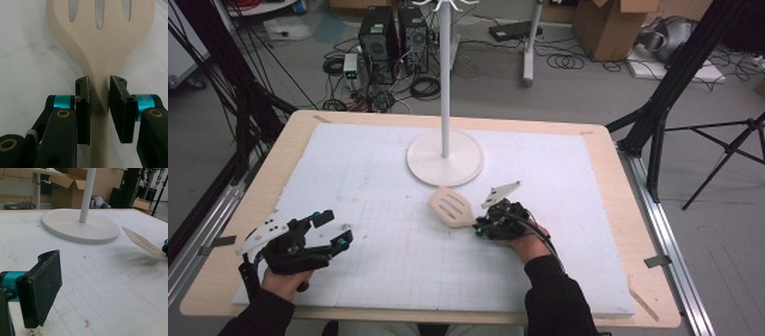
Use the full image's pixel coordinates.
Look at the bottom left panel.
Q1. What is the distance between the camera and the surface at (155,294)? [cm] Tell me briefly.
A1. Around 23.2 centimetres.

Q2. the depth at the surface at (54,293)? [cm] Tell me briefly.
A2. 9.0 centimetres from the camera.

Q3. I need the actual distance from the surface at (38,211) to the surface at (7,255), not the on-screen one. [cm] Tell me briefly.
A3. The distance is about 23.8 centimetres.

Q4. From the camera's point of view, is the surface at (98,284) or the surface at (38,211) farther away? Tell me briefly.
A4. The surface at (38,211) is further away.

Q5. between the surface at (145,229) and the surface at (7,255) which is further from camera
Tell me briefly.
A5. The surface at (145,229) is the farther one.

